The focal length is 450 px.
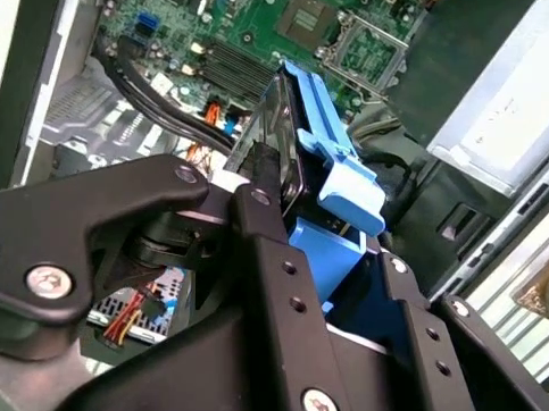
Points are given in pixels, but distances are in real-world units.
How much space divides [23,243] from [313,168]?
0.320 ft

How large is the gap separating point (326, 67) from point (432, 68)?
0.328 feet

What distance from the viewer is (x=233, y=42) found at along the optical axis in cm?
40.6

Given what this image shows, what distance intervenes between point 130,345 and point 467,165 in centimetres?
29.7

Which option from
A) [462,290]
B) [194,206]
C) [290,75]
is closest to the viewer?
[194,206]

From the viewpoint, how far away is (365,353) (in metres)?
0.089

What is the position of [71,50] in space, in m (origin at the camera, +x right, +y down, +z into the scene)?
(-0.164, -0.125, 0.364)

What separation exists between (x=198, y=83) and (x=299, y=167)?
303 millimetres

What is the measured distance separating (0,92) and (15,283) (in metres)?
0.252

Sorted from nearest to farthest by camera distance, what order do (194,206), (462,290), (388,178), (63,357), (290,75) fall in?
(63,357) → (194,206) → (290,75) → (462,290) → (388,178)

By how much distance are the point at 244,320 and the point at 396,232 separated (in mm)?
429

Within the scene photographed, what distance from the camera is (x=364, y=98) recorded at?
43.3 cm

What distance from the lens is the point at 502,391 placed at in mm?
97

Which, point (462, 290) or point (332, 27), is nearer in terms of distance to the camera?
point (462, 290)

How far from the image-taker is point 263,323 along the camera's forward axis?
7.4 cm

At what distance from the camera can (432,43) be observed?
1.215 feet

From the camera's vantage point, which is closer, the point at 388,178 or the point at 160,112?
the point at 160,112

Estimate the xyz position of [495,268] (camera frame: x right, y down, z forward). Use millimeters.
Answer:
(166, 48, 338)

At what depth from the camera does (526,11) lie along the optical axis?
271 mm

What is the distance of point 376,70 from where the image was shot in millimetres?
419

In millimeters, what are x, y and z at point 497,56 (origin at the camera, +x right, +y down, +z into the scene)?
(137, -92, 282)

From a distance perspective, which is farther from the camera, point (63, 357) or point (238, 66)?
point (238, 66)

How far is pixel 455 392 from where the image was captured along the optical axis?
0.080 meters
